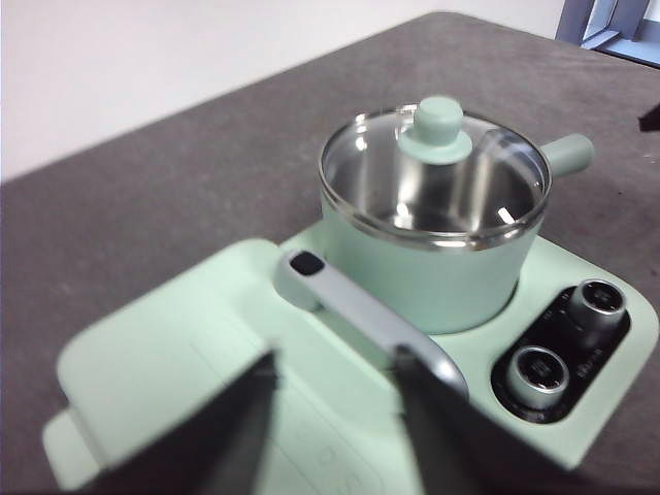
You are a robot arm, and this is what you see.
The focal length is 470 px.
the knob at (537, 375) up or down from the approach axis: down
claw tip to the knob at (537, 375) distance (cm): 20.8
